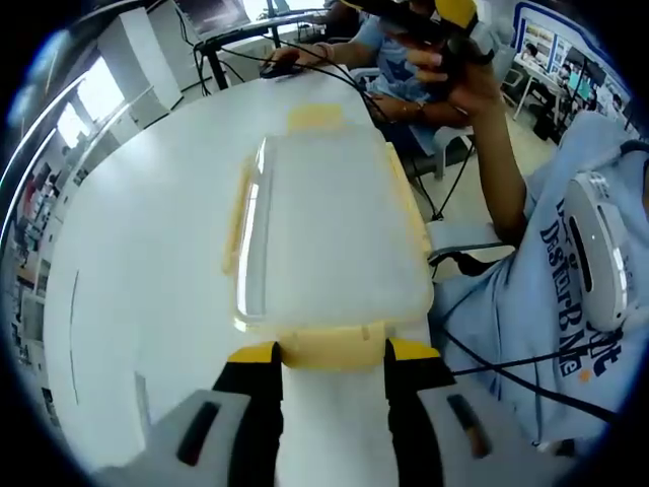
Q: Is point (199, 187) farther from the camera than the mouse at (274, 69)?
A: No.
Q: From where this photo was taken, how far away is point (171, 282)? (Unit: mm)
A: 159 mm.
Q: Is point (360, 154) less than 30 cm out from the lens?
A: Yes.
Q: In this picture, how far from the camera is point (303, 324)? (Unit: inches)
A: 4.9 in.
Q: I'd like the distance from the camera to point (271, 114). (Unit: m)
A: 0.264 m.
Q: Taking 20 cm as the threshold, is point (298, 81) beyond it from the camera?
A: Yes.
